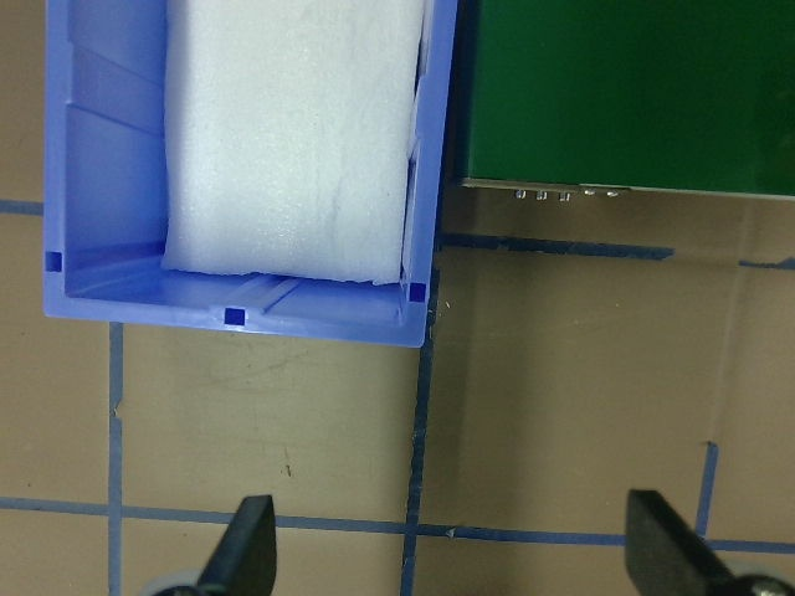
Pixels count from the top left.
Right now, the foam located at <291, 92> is 32 cm from the gripper tips.
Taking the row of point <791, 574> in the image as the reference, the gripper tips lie above it.
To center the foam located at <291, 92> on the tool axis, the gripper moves 9 cm to the left and 17 cm up.
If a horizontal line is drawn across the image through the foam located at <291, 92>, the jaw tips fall below it.
